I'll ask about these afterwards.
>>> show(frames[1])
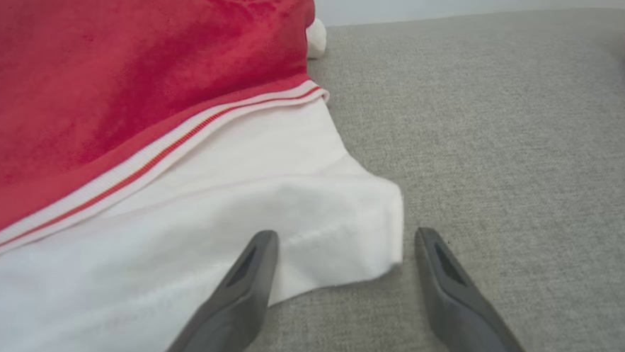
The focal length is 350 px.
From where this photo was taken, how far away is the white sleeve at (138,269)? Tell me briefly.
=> The depth of the white sleeve at (138,269) is 0.105 m.
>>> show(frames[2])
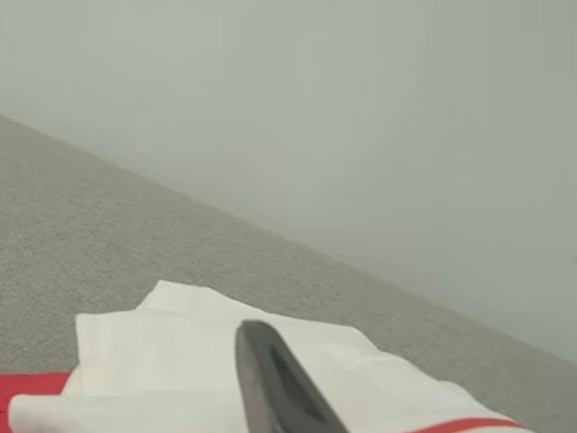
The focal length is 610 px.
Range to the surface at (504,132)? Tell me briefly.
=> The surface at (504,132) is at a depth of 0.475 m.
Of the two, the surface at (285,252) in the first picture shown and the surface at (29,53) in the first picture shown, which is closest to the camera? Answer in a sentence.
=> Measured from the camera, the closer of the surface at (285,252) in the first picture shown and the surface at (29,53) in the first picture shown is the surface at (285,252) in the first picture shown.
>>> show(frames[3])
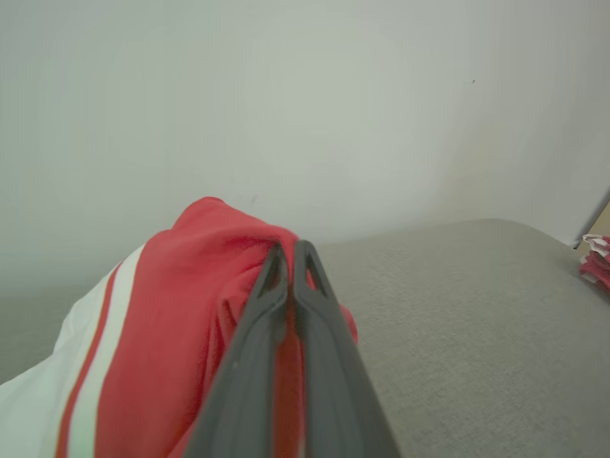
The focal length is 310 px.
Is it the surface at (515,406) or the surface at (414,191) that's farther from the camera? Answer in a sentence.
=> Between the surface at (515,406) and the surface at (414,191), the object deeper in the scene is the surface at (414,191).
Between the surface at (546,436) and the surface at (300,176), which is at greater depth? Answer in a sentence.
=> In this photo, of the surface at (546,436) and the surface at (300,176), the more distant one is the surface at (300,176).
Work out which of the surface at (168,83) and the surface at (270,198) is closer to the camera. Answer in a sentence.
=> Looking at the surface at (168,83) and the surface at (270,198), what sits nearer the lens is the surface at (168,83).
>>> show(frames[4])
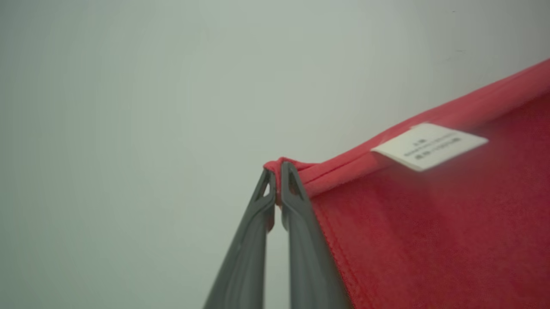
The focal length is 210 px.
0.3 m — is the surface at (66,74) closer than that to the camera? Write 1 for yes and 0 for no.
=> 0
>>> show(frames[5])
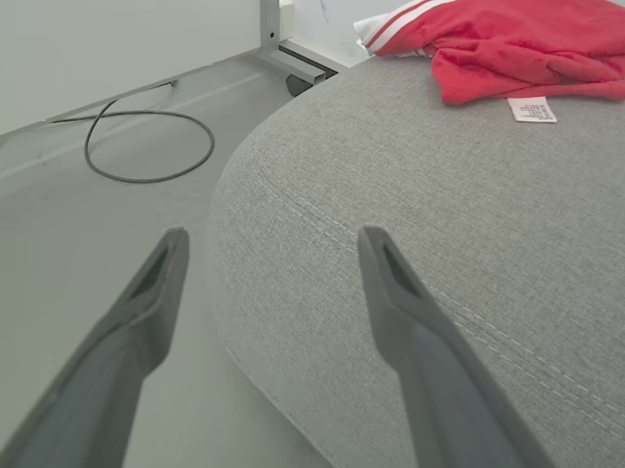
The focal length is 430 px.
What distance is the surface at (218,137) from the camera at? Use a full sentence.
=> The distance between the camera and the surface at (218,137) comes out to 0.768 m.
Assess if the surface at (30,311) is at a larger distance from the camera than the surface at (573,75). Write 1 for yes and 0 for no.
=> 1
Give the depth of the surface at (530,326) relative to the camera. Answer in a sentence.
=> The estimated depth of the surface at (530,326) from the camera is 0.212 m.
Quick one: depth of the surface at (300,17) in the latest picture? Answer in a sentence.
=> The picture puts the surface at (300,17) in the latest picture at a depth of 0.980 m.
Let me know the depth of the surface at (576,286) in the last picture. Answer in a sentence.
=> The camera sees the surface at (576,286) in the last picture at a depth of 0.220 m.
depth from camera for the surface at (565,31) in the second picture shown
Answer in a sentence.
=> Seen from the camera, the surface at (565,31) in the second picture shown lies at a depth of 0.448 m.
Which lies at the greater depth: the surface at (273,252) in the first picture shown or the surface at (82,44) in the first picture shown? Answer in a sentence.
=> Ranking the surface at (273,252) in the first picture shown and the surface at (82,44) in the first picture shown by depth, the farther comes out as the surface at (82,44) in the first picture shown.
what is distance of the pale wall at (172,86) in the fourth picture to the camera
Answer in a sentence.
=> The distance between the lens and the pale wall at (172,86) in the fourth picture is 0.448 m.
